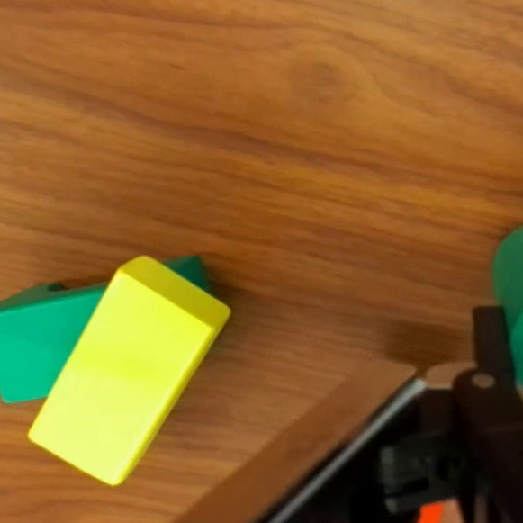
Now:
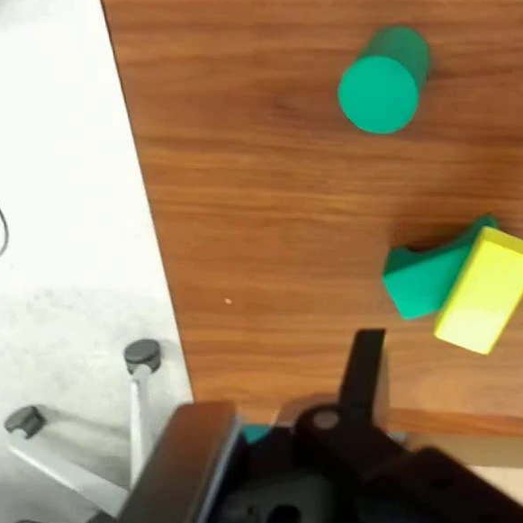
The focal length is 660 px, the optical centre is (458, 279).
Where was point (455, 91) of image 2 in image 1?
[155, 41]
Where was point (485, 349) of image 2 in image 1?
[116, 477]
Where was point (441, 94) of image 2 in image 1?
[132, 41]
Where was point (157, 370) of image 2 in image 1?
out of view
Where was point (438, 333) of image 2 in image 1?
[34, 434]
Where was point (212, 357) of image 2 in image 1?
out of view
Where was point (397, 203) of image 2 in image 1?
[48, 210]
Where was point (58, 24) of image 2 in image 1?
out of view
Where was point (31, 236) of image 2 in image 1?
out of view
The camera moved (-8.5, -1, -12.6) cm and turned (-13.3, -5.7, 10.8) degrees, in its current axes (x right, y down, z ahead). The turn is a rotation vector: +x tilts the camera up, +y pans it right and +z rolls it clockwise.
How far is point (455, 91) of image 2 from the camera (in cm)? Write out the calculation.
Match in image 1: (155, 41)
Lens distortion: small
With the camera's turn undone = (155, 41) rotated by (13.3, 5.7, -10.8) degrees = (148, -72)
Parallax in x = 148 - 455 = -307 px
Pixels from centre = 148 - 458 = -310 px
Depth = (focal length * move right - pixels from centre * move ahead) / parallax = (660 * (-8.5) - (-310) * (-12.6)) / (-307) = (-5610 - 3906) / (-307) = -9516 / (-307) = 31.0 cm
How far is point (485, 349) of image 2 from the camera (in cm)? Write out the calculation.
Match in image 1: (116, 477)
Lens distortion: small
With the camera's turn undone = (116, 477) rotated by (13.3, 5.7, -10.8) degrees = (234, 363)
Parallax in x = 234 - 485 = -251 px
Pixels from centre = 234 - 458 = -224 px
Depth = (focal length * move right - pixels from centre * move ahead) / parallax = (660 * (-8.5) - (-224) * (-12.6)) / (-251) = (-5610 - 2822.4) / (-251) = -8432.4 / (-251) = 33.6 cm
